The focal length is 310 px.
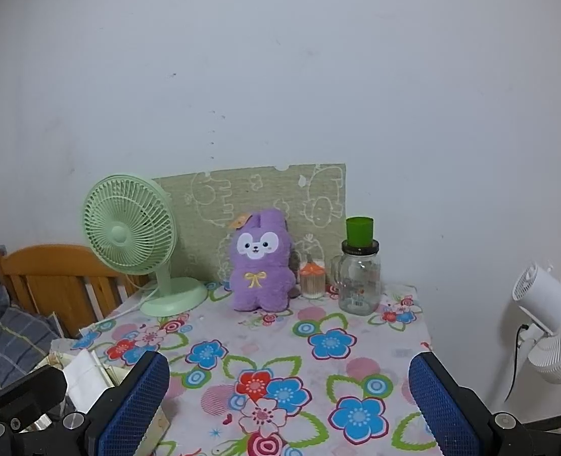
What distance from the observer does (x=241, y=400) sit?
0.394 metres

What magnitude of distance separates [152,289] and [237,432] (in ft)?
1.628

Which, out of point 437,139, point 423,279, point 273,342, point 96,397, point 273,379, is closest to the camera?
point 96,397

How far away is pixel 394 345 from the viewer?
481 millimetres

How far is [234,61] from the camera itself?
641 millimetres

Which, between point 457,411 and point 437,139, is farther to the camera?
point 437,139

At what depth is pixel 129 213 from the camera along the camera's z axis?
54.3 centimetres

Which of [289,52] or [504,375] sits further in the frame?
[504,375]

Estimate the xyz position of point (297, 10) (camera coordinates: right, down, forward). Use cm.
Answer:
(3.4, -49.5, 57.7)

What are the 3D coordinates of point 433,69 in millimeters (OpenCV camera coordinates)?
(325, -357, 555)

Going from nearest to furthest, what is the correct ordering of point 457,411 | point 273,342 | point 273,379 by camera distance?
point 457,411, point 273,379, point 273,342

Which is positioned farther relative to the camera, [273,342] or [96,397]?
[273,342]

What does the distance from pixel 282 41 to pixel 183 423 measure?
0.742 meters

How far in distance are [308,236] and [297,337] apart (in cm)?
26.2

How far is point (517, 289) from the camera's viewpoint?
0.539m

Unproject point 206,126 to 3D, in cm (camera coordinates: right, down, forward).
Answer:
(-17.4, -24.4, 69.9)

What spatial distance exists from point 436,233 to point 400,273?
0.424 ft

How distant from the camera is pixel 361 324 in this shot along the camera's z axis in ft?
1.820

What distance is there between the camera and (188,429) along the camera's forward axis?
1.113 feet

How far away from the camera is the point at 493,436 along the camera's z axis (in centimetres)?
5.3

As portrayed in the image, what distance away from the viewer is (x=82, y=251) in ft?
2.771

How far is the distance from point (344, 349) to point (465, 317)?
42.5cm

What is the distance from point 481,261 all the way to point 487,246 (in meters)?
0.041
